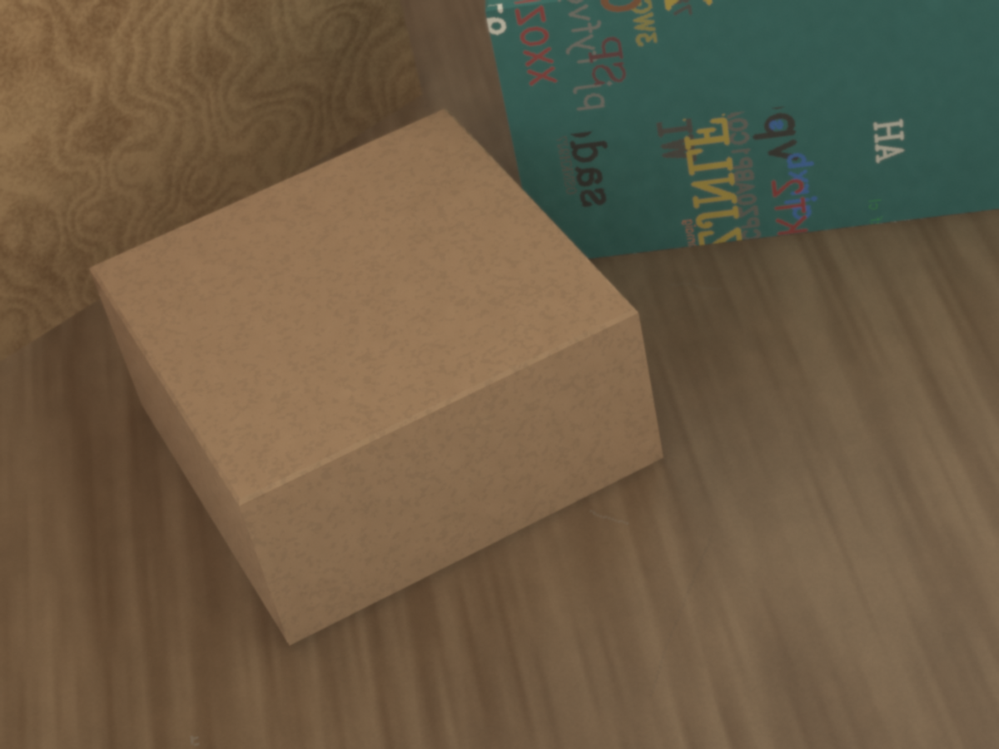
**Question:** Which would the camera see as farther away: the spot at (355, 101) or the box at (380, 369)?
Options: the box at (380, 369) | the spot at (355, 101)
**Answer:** the spot at (355, 101)

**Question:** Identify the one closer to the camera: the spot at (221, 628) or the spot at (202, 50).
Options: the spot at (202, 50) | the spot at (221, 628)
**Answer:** the spot at (221, 628)

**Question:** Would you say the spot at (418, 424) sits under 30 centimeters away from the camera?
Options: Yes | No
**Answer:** No

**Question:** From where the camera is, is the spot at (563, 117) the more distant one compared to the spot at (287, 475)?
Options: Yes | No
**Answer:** Yes

